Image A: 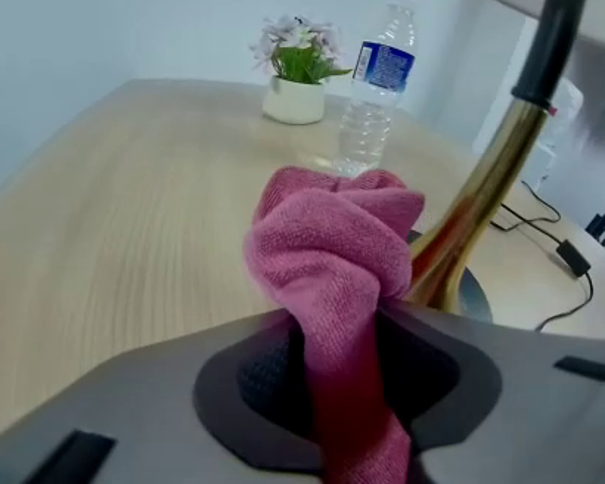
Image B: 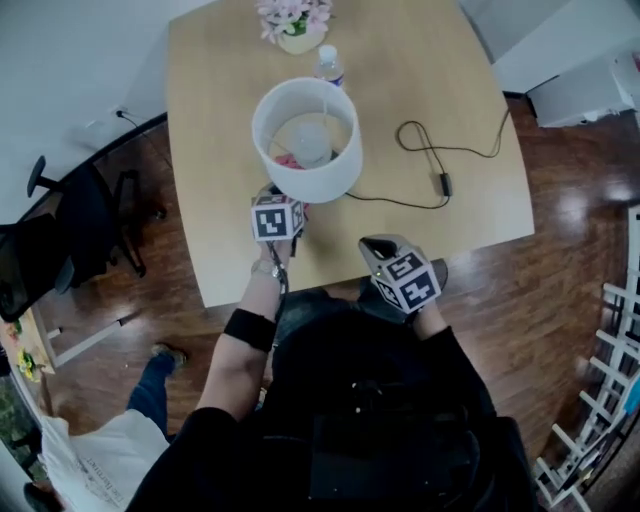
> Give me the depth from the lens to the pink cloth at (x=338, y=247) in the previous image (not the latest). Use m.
0.087
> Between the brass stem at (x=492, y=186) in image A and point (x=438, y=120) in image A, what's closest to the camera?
brass stem at (x=492, y=186) in image A
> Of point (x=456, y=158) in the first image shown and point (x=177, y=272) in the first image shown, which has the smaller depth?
point (x=177, y=272) in the first image shown
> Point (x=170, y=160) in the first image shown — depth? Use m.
0.234
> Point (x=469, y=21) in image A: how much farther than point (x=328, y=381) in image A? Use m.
0.423
